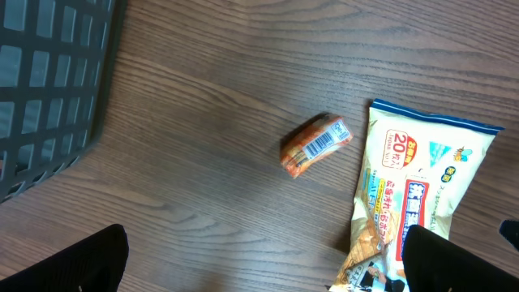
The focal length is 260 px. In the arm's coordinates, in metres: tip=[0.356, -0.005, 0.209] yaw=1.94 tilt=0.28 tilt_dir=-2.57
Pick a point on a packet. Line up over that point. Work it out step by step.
Packet: at (327, 135)
Spot straight below the gripper: (270, 143)
Error right in the picture ~ 0.054 m
Error up in the picture ~ 0.018 m
Picture right, in the arm's axes = (cos(yaw), sin(yaw)) = (cos(1.94), sin(1.94)) = (-0.361, 0.933)
Picture up, in the arm's axes = (-sin(yaw), cos(yaw)) = (-0.933, -0.361)
Move = error right * picture right + error up * picture up = 0.054 * (-0.361, 0.933) + 0.018 * (-0.933, -0.361) = (-0.036, 0.044) m
Target = tip + move = (0.356, -0.005) + (-0.036, 0.044) = (0.320, 0.039) m
Length of the move = sqrt((-0.036)**2 + 0.044**2) = 0.057 m
Lined up before the move (within 0.02 m)? 0.057 >= 0.02, so no
